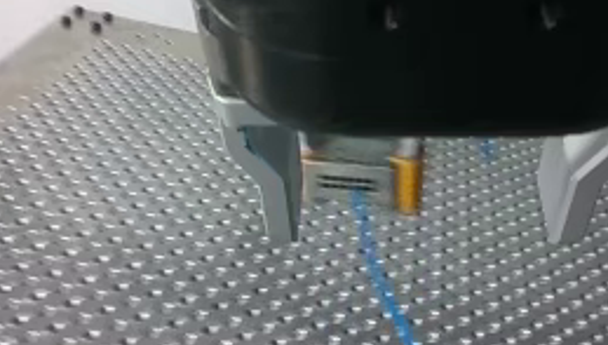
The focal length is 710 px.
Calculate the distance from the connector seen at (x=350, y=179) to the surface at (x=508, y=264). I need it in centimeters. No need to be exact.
~23 cm.
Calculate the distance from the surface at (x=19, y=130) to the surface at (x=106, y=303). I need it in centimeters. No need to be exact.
~20 cm.
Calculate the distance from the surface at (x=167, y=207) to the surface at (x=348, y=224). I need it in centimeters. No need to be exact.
~13 cm.
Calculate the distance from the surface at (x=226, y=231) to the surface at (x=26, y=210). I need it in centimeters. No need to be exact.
~13 cm.
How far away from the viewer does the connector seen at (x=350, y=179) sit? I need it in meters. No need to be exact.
~0.33 m.
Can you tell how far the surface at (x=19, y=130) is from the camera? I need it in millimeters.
~567 mm.
